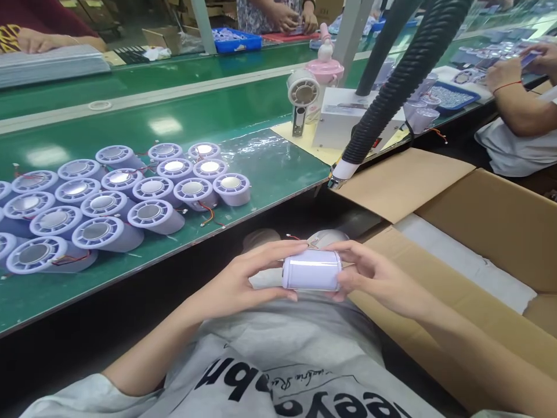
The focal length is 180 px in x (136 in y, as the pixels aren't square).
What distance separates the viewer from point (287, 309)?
1.246 feet

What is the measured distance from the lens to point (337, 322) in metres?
0.367

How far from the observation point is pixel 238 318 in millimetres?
341

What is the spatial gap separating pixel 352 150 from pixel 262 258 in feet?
0.645

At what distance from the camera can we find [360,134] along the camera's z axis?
0.204m

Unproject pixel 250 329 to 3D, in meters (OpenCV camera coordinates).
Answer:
(-0.047, 0.272, 0.308)

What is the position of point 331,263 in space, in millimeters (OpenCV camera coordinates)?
(53, 73, 184)

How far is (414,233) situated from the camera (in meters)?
0.652

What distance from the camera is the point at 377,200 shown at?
1.265ft

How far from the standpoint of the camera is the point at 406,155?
0.501 meters

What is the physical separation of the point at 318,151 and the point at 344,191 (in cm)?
13.8

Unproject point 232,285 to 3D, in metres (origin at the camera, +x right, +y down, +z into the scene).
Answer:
(-0.047, 0.103, 0.184)

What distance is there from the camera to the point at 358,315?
374mm

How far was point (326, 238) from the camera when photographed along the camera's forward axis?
1.727 ft

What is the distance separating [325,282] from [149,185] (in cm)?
30.7

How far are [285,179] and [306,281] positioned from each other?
257mm
